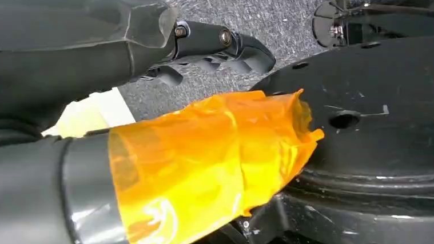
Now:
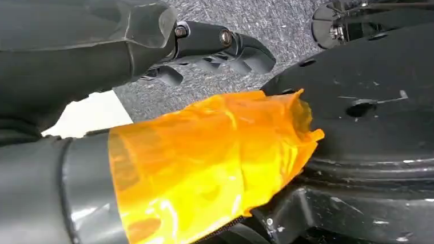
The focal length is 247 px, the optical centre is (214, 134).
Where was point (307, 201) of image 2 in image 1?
[283, 206]
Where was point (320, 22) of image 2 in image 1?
[321, 18]
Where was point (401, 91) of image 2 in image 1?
[384, 106]
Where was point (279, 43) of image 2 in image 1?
[279, 37]
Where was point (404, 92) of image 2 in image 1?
[386, 107]
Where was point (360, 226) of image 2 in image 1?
[331, 234]
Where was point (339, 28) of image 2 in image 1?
[339, 27]
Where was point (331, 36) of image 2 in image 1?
[331, 35]
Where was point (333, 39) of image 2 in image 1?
[332, 37]
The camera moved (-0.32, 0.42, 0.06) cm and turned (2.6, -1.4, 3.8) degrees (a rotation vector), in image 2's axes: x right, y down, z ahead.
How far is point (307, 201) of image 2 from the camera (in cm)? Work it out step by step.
In image 1: (283, 206)
Lens distortion: small
Without the rotation = (283, 206) rotated by (-2.6, 1.4, -3.8) degrees = (296, 214)
Shift in y = 214 - 201 = 13 px
Pixels from centre = 214 - 134 = 80 px
Depth = (focal length * move down - pixels from centre * move ahead) / shift = (247 * 0.42 - 80 * 0.06) / 13 = (103.74 - 4.8) / 13 = 98.94 / 13 = 7.6 cm
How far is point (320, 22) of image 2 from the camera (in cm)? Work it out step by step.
In image 1: (321, 18)
Lens distortion: small
Without the rotation = (321, 18) rotated by (-2.6, 1.4, -3.8) degrees = (318, 23)
Shift in x = 318 - 320 = -2 px, too small to triangulate
Estimated depth ~ 54.1 cm
